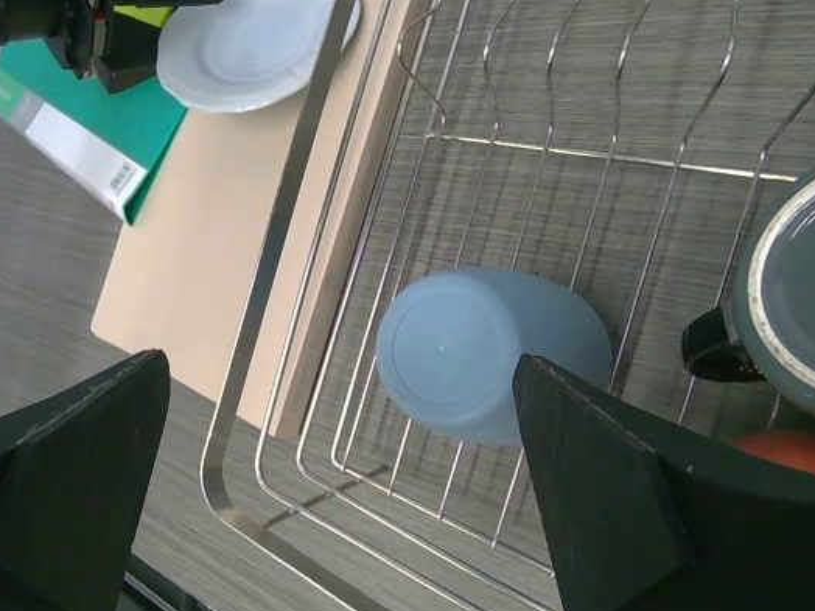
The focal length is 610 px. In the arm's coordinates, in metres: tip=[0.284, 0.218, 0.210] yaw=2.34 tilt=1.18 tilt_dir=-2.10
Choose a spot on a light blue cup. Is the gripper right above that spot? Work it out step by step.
Light blue cup: pixel (456, 335)
Where the gripper would land: (443, 387)
Gap right in the picture ≈ 0.005 m
Gap up in the picture ≈ 0.017 m
Picture right, in the arm's axes = (cos(yaw), sin(yaw)) = (cos(2.34), sin(2.34)) = (-0.696, 0.718)
Picture up, in the arm's axes = (-sin(yaw), cos(yaw)) = (-0.718, -0.696)
Move = gap right × picture right + gap up × picture up = 0.005 × (-0.696, 0.718) + 0.017 × (-0.718, -0.696) = (-0.016, -0.008) m
New position = tip + move = (0.284, 0.218) + (-0.016, -0.008) = (0.268, 0.210) m
Distance to move = √((-0.016)² + (-0.008)²) = 0.018 m
Lined up (within 0.02 m)? 0.018 < 0.02, so yes
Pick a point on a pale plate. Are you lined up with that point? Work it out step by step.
Pale plate: pixel (241, 55)
Where the gripper would land: (443, 387)
Gap right in the picture ≈ -0.193 m
Gap up in the picture ≈ 0.249 m
Picture right, in the arm's axes = (cos(yaw), sin(yaw)) = (cos(2.34), sin(2.34)) = (-0.696, 0.718)
Picture up, in the arm's axes = (-sin(yaw), cos(yaw)) = (-0.718, -0.696)
Move = gap right × picture right + gap up × picture up = -0.193 × (-0.696, 0.718) + 0.249 × (-0.718, -0.696) = (-0.044, -0.312) m
New position = tip + move = (0.284, 0.218) + (-0.044, -0.312) = (0.240, -0.094) m
Distance to move = √((-0.044)² + (-0.312)²) = 0.315 m
Lined up (within 0.02 m)? 0.315 ≥ 0.02, so no
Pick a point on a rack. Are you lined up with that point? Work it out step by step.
Rack: pixel (621, 87)
Where the gripper would land: (443, 387)
Gap right in the picture ≈ 0.048 m
Gap up in the picture ≈ 0.160 m
Picture right, in the arm's axes = (cos(yaw), sin(yaw)) = (cos(2.34), sin(2.34)) = (-0.696, 0.718)
Picture up, in the arm's axes = (-sin(yaw), cos(yaw)) = (-0.718, -0.696)
Move = gap right × picture right + gap up × picture up = 0.048 × (-0.696, 0.718) + 0.160 × (-0.718, -0.696) = (-0.148, -0.077) m
New position = tip + move = (0.284, 0.218) + (-0.148, -0.077) = (0.136, 0.141) m
Distance to move = √((-0.148)² + (-0.077)²) = 0.167 m
Lined up (within 0.02 m)? 0.167 ≥ 0.02, so no
